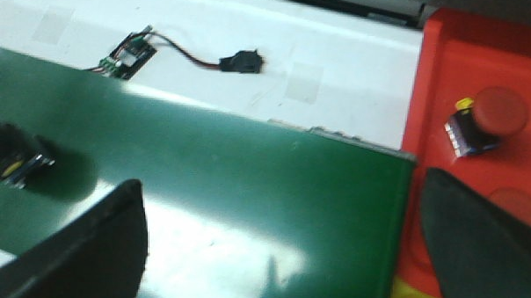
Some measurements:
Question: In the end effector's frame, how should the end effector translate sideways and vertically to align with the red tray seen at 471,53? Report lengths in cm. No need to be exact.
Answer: right 18 cm / down 4 cm

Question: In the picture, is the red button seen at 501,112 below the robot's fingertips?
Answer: no

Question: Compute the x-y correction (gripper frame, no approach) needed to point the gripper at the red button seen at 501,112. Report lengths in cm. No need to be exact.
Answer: right 15 cm / down 5 cm

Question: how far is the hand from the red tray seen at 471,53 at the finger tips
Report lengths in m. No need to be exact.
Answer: 0.35 m

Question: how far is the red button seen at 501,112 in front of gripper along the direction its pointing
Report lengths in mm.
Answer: 183 mm

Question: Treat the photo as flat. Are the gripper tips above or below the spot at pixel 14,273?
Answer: above

